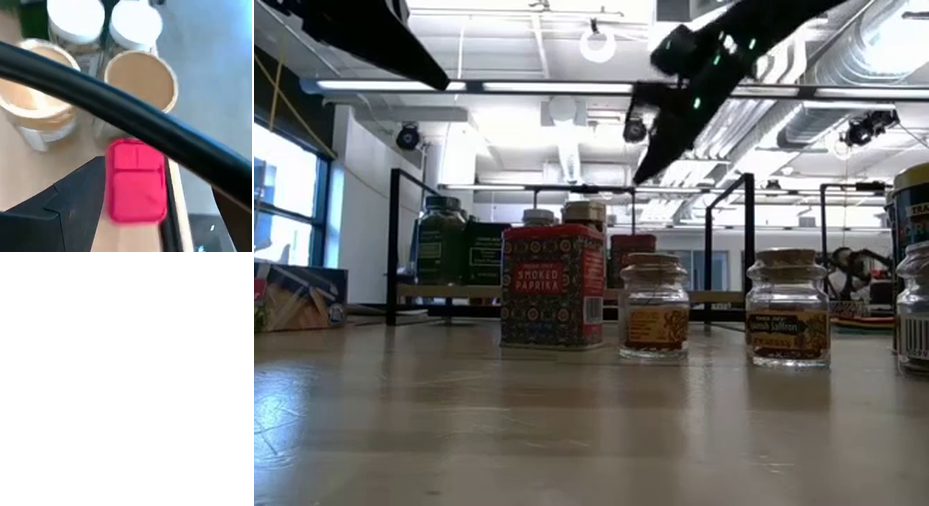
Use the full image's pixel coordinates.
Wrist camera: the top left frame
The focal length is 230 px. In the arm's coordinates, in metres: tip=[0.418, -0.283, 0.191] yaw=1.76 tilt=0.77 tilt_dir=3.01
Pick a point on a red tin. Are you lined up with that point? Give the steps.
Red tin: at (136, 178)
Where the gripper would land if lowered vertically: (123, 183)
Gap right in the picture ≈ 0.010 m
Gap up in the picture ≈ 0.005 m
Picture right, in the arm's axes = (cos(yaw), sin(yaw)) = (cos(1.76), sin(1.76)) = (-0.188, 0.982)
Picture up, in the arm's axes = (-sin(yaw), cos(yaw)) = (-0.982, -0.188)
Move = gap right × picture right + gap up × picture up = 0.010 × (-0.188, 0.982) + 0.005 × (-0.982, -0.188) = (-0.007, 0.009) m
Target = tip + move = (0.418, -0.283) + (-0.007, 0.009) = (0.411, -0.274) m
Distance to move = √((-0.007)² + 0.009²) = 0.011 m
Lined up (within 0.02 m)? 0.011 < 0.02, so yes
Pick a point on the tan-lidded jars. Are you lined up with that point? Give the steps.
Tan-lidded jars: at (140, 80)
Where the gripper would land if lowered vertically: (123, 183)
Gap right in the picture ≈ 0.004 m
Gap up in the picture ≈ 0.073 m
Picture right, in the arm's axes = (cos(yaw), sin(yaw)) = (cos(1.76), sin(1.76)) = (-0.188, 0.982)
Picture up, in the arm's axes = (-sin(yaw), cos(yaw)) = (-0.982, -0.188)
Move = gap right × picture right + gap up × picture up = 0.004 × (-0.188, 0.982) + 0.073 × (-0.982, -0.188) = (-0.072, -0.010) m
Target = tip + move = (0.418, -0.283) + (-0.072, -0.010) = (0.346, -0.293) m
Distance to move = √((-0.072)² + (-0.010)²) = 0.073 m
Lined up (within 0.02 m)? 0.073 ≥ 0.02, so no
